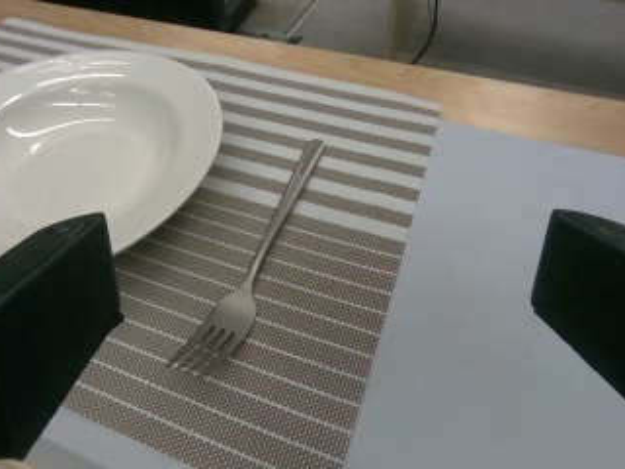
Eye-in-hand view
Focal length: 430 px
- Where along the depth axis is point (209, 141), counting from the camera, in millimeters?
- Approx. 262 millimeters.
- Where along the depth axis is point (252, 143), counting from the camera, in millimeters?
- Approx. 314 millimeters.
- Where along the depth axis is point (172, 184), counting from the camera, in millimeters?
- Approx. 246 millimeters.
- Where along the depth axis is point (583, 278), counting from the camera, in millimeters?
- Approx. 80 millimeters.
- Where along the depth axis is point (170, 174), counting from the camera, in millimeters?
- Approx. 253 millimeters.
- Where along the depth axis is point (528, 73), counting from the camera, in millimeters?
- Approx. 1634 millimeters.
